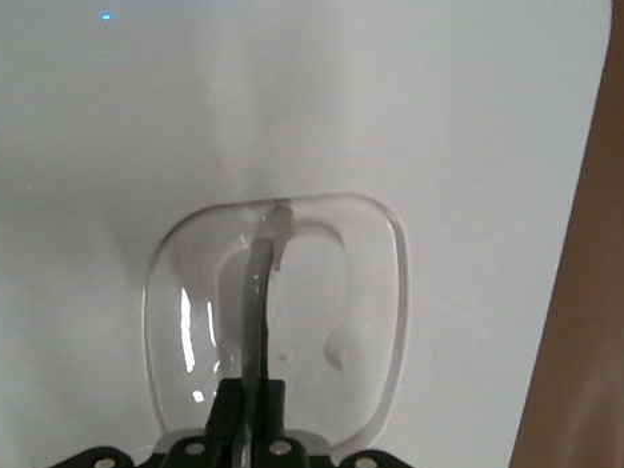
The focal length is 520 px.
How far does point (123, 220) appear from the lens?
16.6 cm

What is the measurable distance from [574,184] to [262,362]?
0.148 metres

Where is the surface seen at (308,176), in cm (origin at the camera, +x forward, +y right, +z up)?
(17.7, -0.1, 1.9)

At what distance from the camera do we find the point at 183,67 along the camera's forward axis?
0.498ft

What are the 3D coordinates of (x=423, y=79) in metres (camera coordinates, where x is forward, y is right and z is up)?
(0.176, 0.037, 0.052)

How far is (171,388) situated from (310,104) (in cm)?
11.0

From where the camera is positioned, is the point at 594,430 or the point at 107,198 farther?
the point at 594,430

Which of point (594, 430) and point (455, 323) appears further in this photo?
point (594, 430)

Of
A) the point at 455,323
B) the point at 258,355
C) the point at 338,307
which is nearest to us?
the point at 258,355

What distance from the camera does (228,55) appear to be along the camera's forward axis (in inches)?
6.03

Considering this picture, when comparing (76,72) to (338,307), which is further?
(338,307)

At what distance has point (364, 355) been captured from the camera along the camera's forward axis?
199 mm

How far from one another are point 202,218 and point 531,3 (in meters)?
0.132

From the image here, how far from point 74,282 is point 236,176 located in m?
0.064

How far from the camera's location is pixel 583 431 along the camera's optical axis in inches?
20.87

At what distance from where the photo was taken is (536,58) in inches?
7.32

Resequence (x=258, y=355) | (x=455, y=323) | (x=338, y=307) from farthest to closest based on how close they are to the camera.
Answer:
(x=455, y=323) > (x=338, y=307) > (x=258, y=355)

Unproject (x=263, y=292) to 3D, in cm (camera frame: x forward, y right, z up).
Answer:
(13.8, -1.3, -1.6)

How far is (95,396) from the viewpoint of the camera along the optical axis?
179 mm

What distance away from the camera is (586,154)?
0.438 m

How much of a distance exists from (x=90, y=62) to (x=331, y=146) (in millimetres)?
79

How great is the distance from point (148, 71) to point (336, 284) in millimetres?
95

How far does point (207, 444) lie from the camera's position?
0.119 metres
